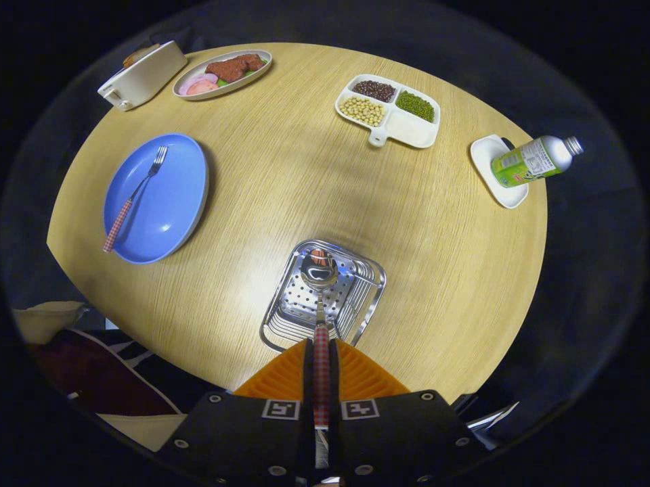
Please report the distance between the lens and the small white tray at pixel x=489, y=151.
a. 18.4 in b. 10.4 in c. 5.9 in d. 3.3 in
b. 10.4 in
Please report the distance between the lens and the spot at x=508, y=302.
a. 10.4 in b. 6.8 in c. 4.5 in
a. 10.4 in
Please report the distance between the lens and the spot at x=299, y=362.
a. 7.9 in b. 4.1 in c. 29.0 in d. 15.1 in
b. 4.1 in
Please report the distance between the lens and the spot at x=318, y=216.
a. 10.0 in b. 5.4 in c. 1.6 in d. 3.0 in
a. 10.0 in
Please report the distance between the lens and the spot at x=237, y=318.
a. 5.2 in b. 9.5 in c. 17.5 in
b. 9.5 in
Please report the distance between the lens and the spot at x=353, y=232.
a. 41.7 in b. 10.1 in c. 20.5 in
b. 10.1 in
